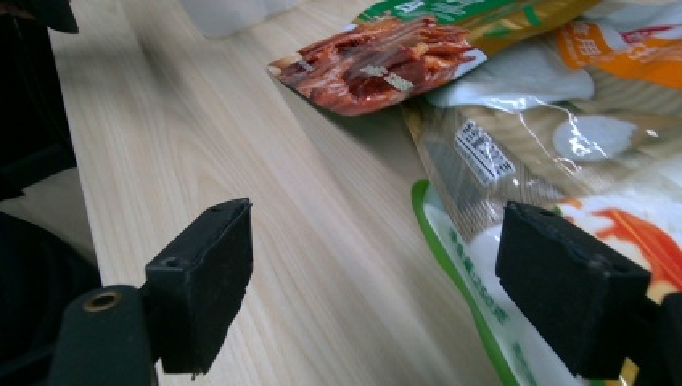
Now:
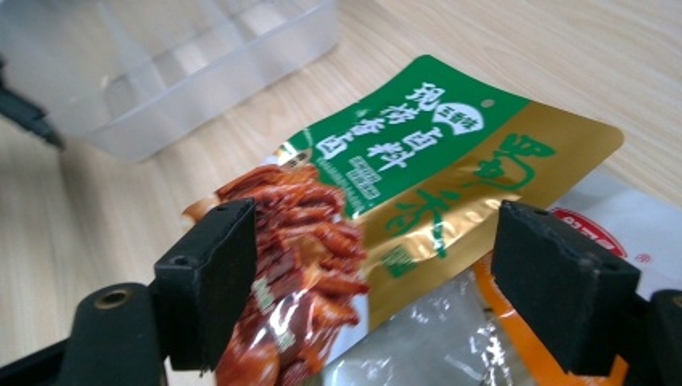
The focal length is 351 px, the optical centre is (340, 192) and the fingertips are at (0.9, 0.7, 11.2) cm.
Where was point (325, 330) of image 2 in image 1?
[443, 72]
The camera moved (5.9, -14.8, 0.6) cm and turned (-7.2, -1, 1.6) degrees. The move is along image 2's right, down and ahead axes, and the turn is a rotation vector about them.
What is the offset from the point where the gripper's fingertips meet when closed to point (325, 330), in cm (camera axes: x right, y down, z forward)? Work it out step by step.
Same point in image 1: (443, 72)
Lens distortion: small
Without the rotation = (443, 72) rotated by (7.2, 1, -1.6) degrees = (451, 16)
Shift in y = 16 − 330 = -314 px
Pixels from centre = 16 − 192 = -176 px
Depth = (focal length × move down − pixels from centre × move ahead) / shift = (351 × (-14.8) − (-176) × 0.6) / (-314) = (-5194.8 − (-105.6)) / (-314) = -5089.2 / (-314) = 16.2 cm
Right of the camera = (x − centre x) × depth / focal length = (325 − 340) × 16.2 / 351 = -0.7 cm
Down from the camera = (y − centre y) × depth / focal length = (330 − 192) × 16.2 / 351 = 6.4 cm
Offset = (right, down, depth) − fingertips = (-0.7, 6.4, 16.2) − (0.9, 0.7, 11.2) = (-1.6, 5.7, 5.0) cm
Would closing now pinch that exact spot? no
